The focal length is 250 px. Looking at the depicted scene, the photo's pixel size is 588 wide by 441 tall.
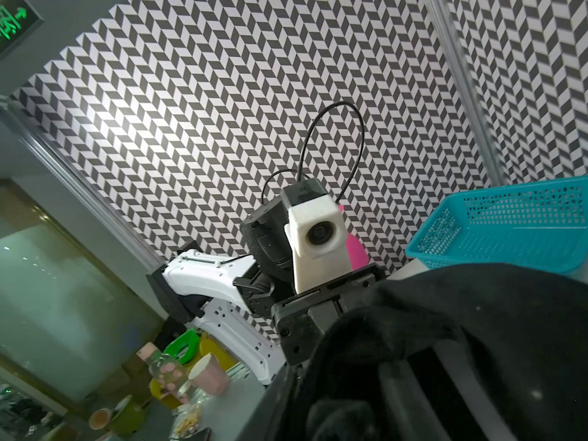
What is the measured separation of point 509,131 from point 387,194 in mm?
335

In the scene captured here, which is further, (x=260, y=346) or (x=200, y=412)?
(x=200, y=412)

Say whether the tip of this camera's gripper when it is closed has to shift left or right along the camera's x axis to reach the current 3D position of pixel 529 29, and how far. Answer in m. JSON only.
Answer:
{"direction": "right", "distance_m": 0.424}

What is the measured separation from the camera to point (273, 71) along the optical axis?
631 mm

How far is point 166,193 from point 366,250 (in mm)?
607

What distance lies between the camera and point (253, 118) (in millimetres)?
661

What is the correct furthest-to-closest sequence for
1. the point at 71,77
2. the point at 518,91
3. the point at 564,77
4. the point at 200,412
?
the point at 200,412 > the point at 71,77 > the point at 518,91 > the point at 564,77

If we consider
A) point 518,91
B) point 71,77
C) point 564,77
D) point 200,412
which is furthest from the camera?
point 200,412

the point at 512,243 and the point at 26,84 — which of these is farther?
the point at 26,84

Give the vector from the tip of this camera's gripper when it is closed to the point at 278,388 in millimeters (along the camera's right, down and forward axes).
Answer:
(-17, -7, -20)

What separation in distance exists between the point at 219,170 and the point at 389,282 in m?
0.655

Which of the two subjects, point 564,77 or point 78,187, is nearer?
point 564,77

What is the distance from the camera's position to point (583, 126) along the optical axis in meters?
0.426

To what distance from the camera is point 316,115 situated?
0.662m

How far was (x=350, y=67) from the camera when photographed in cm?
63.1

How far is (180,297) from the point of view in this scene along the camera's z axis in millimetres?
453

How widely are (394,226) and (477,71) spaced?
0.431 m

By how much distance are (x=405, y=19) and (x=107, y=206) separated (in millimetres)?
886

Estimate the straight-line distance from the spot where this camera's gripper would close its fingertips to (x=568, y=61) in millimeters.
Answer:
636

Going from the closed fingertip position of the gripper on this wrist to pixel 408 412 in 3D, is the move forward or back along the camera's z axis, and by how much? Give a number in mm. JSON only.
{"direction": "back", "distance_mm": 41}

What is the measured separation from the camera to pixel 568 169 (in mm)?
497

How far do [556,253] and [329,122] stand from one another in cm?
57.5

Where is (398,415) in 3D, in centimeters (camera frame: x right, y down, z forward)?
(2.3, 4.1, 5.2)

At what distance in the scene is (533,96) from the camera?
0.487m

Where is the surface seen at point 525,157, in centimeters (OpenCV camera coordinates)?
(59.7, -15.3, 59.1)

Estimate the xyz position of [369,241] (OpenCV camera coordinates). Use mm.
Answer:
(245, 62, 765)

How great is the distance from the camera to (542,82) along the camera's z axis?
0.454 m
